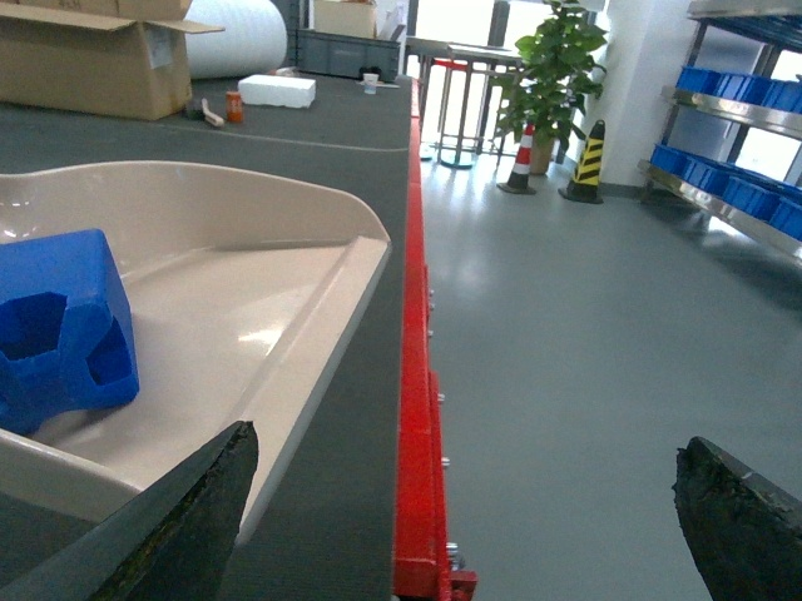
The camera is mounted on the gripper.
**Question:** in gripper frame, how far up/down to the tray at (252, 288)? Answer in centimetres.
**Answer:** 6.7 cm down

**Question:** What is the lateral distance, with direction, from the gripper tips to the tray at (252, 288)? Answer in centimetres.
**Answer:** 10.5 cm left

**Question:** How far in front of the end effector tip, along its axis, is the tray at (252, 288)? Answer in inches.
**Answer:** 7.3 in

